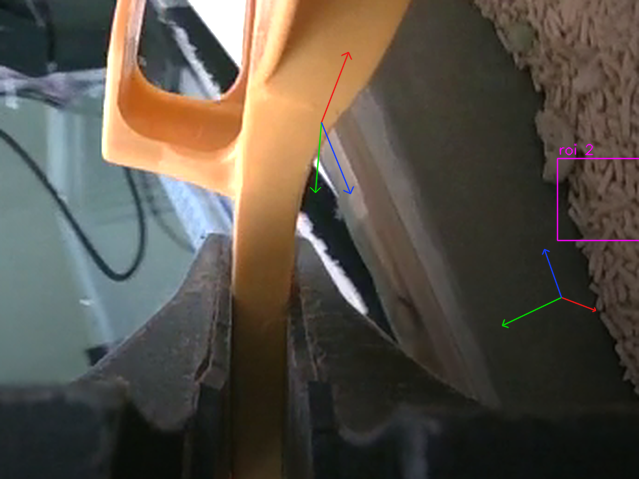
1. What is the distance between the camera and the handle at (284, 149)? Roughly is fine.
10 cm
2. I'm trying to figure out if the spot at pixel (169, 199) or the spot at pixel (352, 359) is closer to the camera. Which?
the spot at pixel (352, 359)
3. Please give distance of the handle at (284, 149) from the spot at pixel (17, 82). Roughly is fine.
83 cm
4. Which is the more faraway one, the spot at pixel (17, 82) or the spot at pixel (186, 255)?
the spot at pixel (17, 82)
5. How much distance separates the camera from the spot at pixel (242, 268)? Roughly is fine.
10 cm
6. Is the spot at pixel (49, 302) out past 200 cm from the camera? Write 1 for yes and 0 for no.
0
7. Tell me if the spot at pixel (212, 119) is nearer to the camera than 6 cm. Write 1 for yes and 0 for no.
0
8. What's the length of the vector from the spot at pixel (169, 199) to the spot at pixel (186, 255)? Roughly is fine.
5 cm
